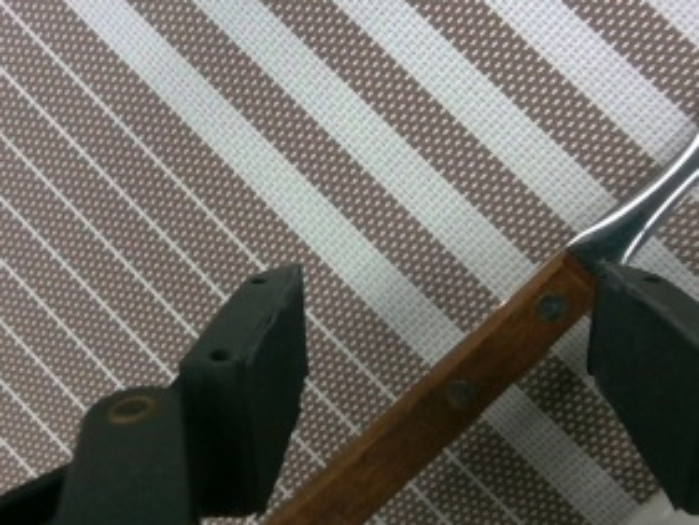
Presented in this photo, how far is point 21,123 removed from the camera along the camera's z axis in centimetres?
15.5

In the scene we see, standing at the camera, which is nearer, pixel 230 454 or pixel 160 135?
pixel 230 454

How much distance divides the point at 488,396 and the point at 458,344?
0.013m

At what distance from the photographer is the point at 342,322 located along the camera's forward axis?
0.445ft

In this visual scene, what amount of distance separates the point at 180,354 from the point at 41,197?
58mm

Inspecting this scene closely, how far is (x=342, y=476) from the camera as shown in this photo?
119 millimetres

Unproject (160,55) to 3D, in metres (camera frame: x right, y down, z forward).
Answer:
(-0.048, -0.053, 0.143)

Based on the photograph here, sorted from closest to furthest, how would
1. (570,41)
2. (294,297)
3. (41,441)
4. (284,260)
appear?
1. (294,297)
2. (570,41)
3. (284,260)
4. (41,441)

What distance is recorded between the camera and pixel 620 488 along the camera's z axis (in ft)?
0.395

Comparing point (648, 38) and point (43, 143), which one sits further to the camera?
point (43, 143)

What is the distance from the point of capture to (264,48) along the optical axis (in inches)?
5.35

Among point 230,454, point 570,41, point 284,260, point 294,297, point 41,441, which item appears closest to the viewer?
point 230,454

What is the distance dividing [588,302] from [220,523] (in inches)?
4.42

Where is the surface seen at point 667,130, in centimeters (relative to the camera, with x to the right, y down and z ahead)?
(7.1, -2.9, 11.3)

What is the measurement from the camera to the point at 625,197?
0.381 ft

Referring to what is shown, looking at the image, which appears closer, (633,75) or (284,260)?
(633,75)

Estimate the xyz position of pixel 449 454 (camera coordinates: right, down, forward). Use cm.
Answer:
(2.5, 4.7, 13.0)

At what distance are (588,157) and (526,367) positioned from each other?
49 mm

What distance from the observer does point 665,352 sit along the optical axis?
70 mm

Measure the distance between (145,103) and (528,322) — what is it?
0.110 metres

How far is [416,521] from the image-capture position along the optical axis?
0.439 feet

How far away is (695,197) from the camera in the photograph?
112 millimetres

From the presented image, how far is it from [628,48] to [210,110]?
0.331 ft
